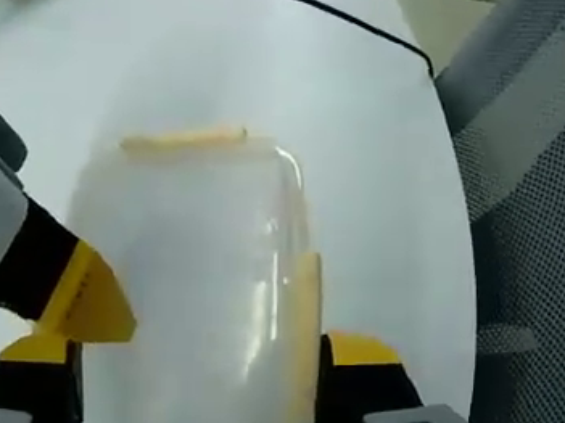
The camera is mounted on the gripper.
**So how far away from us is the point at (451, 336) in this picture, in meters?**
About 0.174 m.

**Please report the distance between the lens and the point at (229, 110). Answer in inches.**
About 9.9 in.

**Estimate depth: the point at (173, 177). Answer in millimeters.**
About 230 mm.

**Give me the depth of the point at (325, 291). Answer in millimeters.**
About 192 mm.

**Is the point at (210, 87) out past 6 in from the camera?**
Yes.

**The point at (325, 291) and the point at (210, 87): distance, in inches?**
About 7.3 in.

